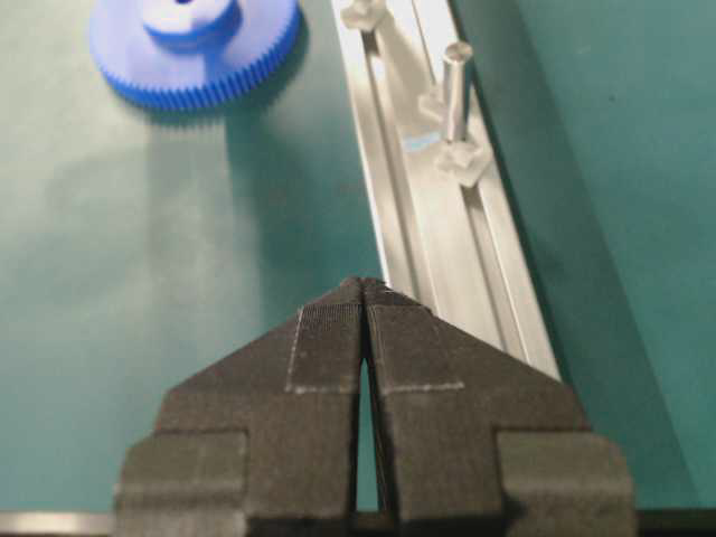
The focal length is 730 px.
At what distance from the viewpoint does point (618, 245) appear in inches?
12.71

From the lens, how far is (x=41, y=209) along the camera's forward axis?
36.9 cm

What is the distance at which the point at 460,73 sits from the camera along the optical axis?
11.18 inches

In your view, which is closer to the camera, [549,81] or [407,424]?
[407,424]

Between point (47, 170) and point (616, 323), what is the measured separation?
0.291m

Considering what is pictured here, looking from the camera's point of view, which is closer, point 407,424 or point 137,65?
point 407,424

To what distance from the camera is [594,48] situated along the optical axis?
14.90 inches

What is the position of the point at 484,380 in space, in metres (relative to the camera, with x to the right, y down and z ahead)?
(0.017, 0.013, 0.096)

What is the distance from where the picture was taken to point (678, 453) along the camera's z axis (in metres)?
0.278

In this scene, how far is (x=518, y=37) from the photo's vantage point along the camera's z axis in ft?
1.271

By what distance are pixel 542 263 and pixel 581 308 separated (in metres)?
0.027

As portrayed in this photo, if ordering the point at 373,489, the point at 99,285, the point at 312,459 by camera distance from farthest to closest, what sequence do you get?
the point at 99,285
the point at 373,489
the point at 312,459

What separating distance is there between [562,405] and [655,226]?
265 mm

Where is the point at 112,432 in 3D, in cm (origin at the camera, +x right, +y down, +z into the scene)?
(-10.2, 6.5, 30.8)

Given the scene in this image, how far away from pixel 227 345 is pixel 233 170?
0.095 meters

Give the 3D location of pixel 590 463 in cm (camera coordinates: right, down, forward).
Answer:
(2.5, 2.0, 7.8)

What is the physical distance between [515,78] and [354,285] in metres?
0.264

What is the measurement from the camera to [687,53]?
0.370 metres

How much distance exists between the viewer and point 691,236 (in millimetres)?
321

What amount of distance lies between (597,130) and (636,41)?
0.063m

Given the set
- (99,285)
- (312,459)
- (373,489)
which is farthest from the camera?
(99,285)

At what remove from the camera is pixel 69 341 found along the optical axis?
0.331 metres

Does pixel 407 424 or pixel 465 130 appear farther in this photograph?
pixel 465 130
